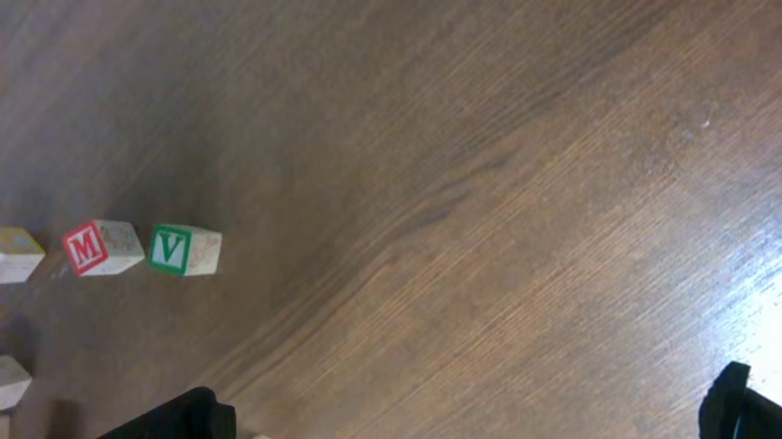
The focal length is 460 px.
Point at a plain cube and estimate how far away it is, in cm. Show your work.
Location: (23, 253)
Opposite edges: (22, 229), (22, 281)
Size in the image = 281 - 229 = 52 px
Physical size ≈ 4.0 cm
Distance = focal length × physical size / size in the image = 460 × 4.0 / 52 = 35.4 cm
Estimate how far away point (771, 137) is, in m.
0.259
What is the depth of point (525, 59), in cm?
28.5
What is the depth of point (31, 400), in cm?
35.6
